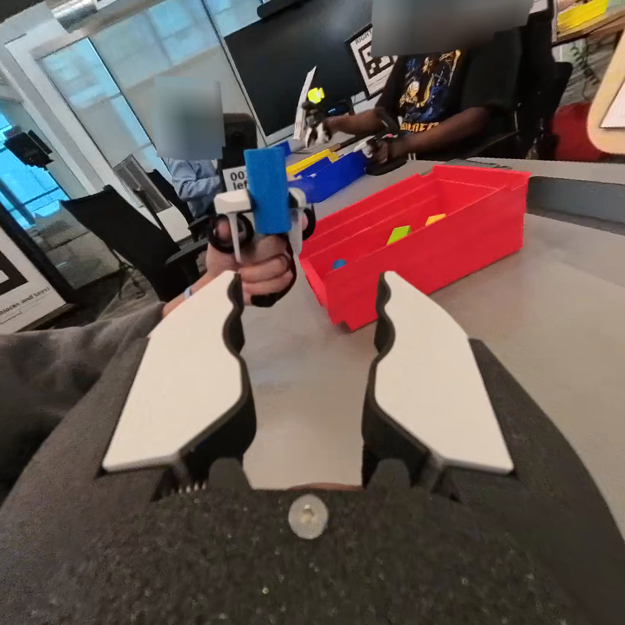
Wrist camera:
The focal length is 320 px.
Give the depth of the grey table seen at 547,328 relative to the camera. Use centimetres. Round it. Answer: 32 cm
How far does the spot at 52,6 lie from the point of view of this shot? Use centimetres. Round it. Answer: 315 cm
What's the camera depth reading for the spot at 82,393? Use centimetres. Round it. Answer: 38 cm
